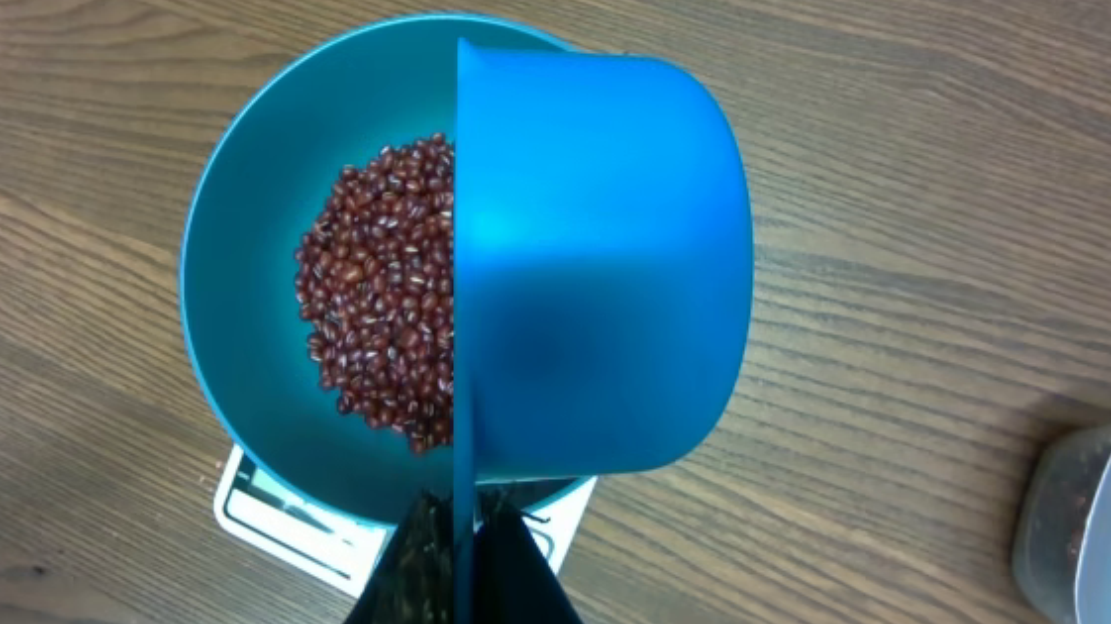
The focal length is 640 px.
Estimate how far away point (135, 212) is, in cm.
32.7
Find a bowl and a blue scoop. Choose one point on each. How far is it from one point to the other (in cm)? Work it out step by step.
Bowl: at (359, 98), depth: about 24.3 cm
Blue scoop: at (601, 197), depth: about 9.1 cm
Offset in the image plane: about 8.7 cm
Depth offset = 24.3 - 9.1 = 15.2 cm
Straight-line distance = sqrt(offset in the image plane^2 + depth offset^2) = sqrt(8.7^2 + 15.2^2) = 17.5 cm
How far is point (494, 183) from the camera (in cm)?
8.9
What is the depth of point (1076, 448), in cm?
24.3
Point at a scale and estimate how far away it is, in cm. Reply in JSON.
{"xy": [329, 545], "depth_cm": 28.1}
